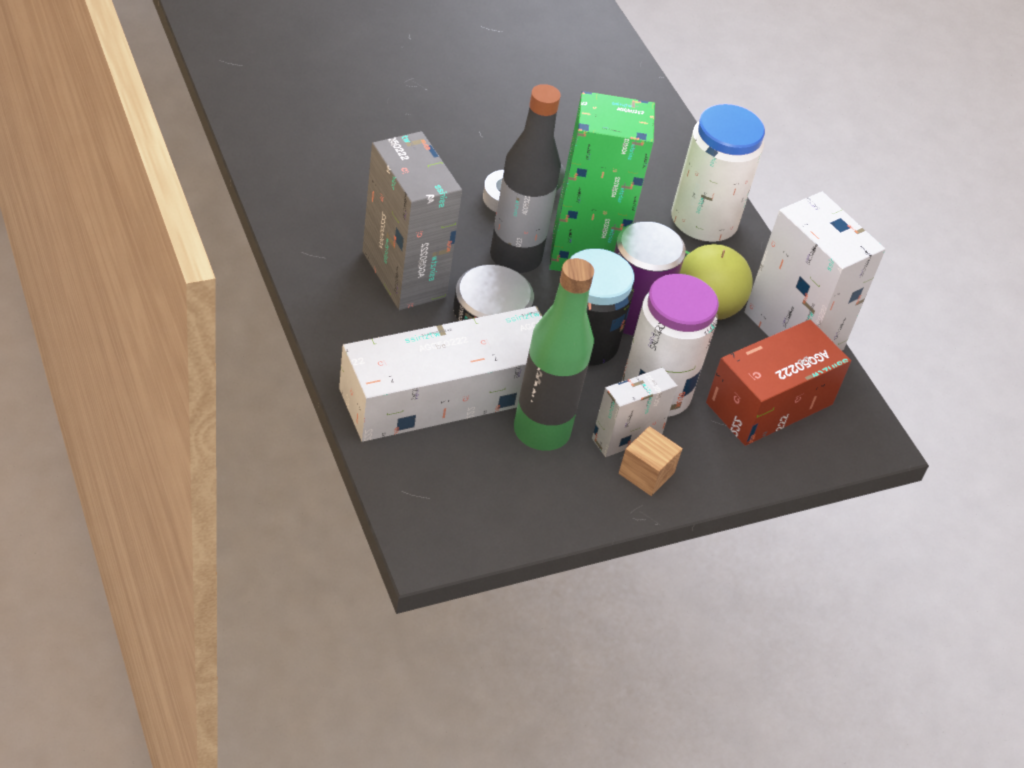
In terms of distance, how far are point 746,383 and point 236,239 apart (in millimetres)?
1286

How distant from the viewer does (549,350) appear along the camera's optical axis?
61.65 inches

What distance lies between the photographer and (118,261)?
55.72 inches

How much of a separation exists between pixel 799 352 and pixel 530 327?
0.283 m

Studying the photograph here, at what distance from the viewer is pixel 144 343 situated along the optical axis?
1.362 meters

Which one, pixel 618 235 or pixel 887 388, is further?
pixel 887 388

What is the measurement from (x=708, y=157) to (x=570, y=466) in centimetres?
40.4

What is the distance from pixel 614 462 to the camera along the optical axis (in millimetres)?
1672

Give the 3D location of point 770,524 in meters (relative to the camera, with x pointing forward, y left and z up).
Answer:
(2.472, -0.391, -0.212)

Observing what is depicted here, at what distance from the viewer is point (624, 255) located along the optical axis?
1721 millimetres

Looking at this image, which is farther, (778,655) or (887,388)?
(887,388)

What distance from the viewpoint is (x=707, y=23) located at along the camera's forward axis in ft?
10.848

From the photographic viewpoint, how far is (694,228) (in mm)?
1895

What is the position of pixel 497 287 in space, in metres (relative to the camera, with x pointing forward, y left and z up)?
(1.767, 0.016, 0.104)

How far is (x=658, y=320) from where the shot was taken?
5.329 feet

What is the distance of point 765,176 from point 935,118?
428 millimetres

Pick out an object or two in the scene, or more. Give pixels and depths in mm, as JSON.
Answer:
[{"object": "can", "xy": [491, 292], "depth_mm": 1761}, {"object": "box", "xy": [602, 174], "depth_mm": 1736}]

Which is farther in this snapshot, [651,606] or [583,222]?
[651,606]
